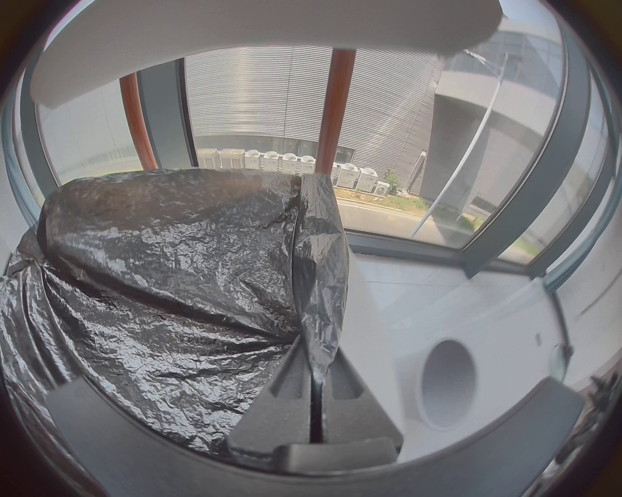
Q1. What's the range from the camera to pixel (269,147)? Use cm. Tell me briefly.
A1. From where the picture was taken, pixel (269,147) is about 47.1 cm away.

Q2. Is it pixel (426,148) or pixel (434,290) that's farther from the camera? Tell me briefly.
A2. Looking at pixel (426,148) and pixel (434,290), the one further back is pixel (434,290).

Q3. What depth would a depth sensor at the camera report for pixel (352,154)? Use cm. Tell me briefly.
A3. From the lens, pixel (352,154) is about 48.5 cm away.

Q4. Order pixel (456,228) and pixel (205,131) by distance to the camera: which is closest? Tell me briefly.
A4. Weighing pixel (456,228) against pixel (205,131) for camera distance, the nearer is pixel (205,131).

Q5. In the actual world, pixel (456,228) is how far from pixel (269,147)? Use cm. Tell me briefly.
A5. The Euclidean distance from pixel (456,228) to pixel (269,147) measures 95.0 cm.

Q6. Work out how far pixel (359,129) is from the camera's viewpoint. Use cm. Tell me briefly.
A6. Relative to the camera, pixel (359,129) sits at a depth of 42.3 cm.

